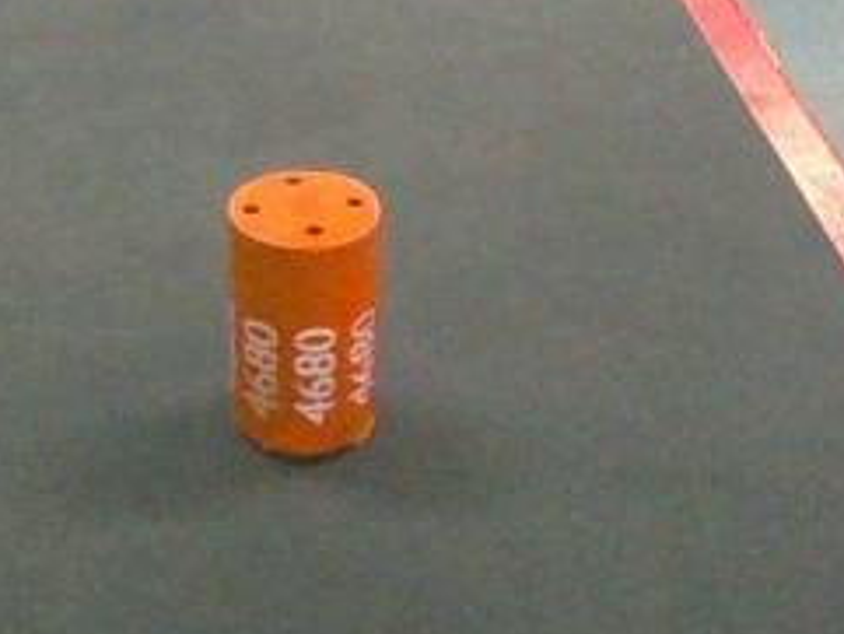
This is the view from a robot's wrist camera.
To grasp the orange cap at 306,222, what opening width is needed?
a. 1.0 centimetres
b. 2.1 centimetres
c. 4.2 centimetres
c
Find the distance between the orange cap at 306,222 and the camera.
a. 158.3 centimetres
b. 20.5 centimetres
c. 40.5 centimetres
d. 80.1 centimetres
c
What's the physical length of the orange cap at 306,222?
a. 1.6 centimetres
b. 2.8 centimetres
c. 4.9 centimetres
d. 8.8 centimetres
d
